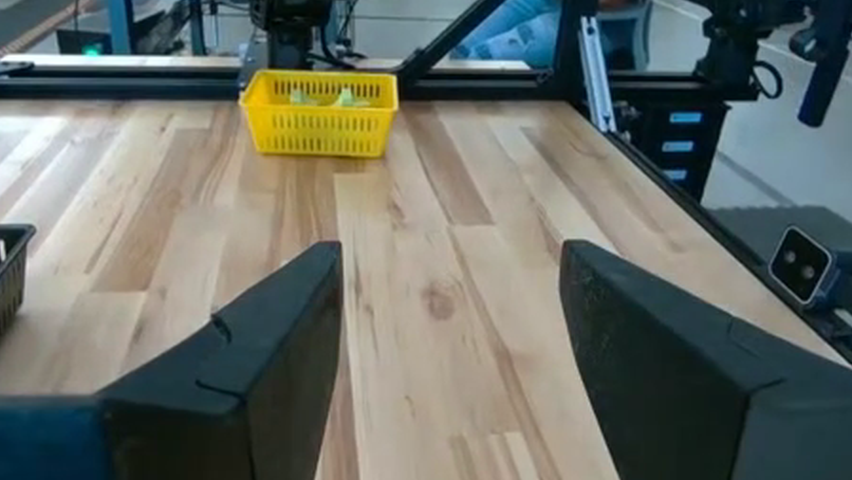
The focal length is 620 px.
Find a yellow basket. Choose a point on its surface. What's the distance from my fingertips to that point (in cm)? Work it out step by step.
Where the fingertips would meet: pixel (461, 273), depth ≈ 11.0 cm
Yellow basket: pixel (296, 129), depth ≈ 60.5 cm
Ahead = object depth - fingertip depth = 60.5 - 11.0 = 49.5 cm
Right of the fingertips ≈ -11.6 cm
Down from the fingertips ≈ -5.4 cm
Total distance = √(ahead² + right² + down²) = √(49.5² + (-11.6)² + (-5.4)²) = 51.1 cm
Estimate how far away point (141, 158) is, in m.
0.60
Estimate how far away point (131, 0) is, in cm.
178.1
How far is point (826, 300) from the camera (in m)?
0.42
